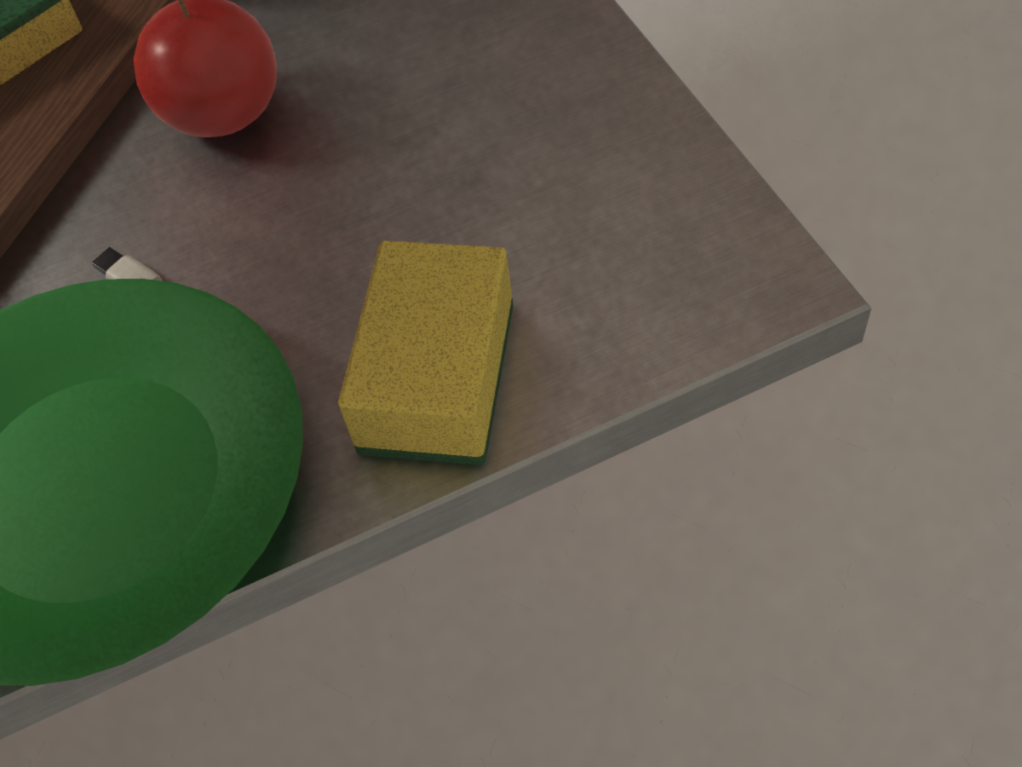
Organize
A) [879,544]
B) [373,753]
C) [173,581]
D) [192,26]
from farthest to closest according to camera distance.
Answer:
1. [879,544]
2. [373,753]
3. [192,26]
4. [173,581]

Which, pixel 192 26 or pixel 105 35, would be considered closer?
pixel 192 26

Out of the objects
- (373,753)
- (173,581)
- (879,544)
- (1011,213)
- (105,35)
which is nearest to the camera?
(173,581)

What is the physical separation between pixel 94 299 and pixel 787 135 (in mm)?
1105

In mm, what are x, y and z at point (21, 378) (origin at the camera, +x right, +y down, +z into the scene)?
(-220, -2, 540)

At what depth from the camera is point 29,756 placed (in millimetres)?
1125

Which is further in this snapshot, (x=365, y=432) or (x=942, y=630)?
(x=942, y=630)

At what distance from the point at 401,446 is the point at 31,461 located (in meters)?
0.164

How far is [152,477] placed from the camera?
511 millimetres

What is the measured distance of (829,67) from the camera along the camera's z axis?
1.539 metres

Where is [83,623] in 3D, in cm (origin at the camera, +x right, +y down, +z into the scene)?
(-16.7, 9.4, 47.1)

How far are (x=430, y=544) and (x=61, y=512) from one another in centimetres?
72.3

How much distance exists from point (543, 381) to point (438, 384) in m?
0.063

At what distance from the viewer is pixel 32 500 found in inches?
20.08

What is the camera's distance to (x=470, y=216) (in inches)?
22.97

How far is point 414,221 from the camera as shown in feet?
1.918

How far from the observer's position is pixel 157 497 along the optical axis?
0.506m

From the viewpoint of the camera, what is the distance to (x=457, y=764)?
108.8 centimetres

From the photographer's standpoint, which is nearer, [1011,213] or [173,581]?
[173,581]

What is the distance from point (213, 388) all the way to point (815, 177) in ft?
3.493

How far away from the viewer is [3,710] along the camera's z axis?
471 millimetres

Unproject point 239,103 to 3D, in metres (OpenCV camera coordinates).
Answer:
(-0.134, -0.138, 0.593)

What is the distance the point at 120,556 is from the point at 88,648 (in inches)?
1.84
